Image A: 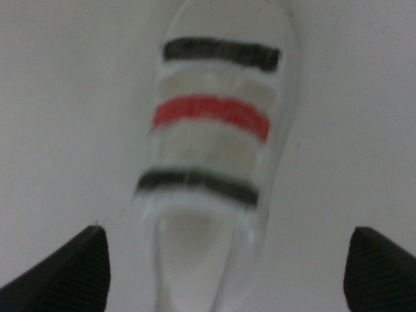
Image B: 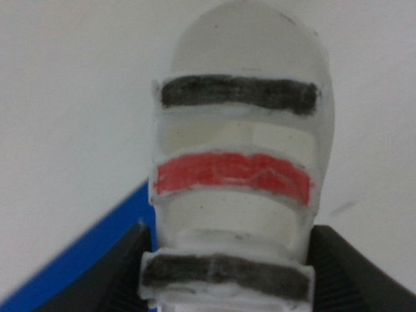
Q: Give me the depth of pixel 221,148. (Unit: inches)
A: 3.5
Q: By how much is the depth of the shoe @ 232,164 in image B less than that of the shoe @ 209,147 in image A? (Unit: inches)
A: 1.5
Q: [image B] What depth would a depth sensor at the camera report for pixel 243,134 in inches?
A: 3.6
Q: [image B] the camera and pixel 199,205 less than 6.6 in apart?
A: Yes.
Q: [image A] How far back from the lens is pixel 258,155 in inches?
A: 5.3
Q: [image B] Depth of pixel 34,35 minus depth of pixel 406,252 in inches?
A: 1.3
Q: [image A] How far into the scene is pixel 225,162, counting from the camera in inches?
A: 4.9
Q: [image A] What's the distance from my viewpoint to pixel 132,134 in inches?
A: 6.9
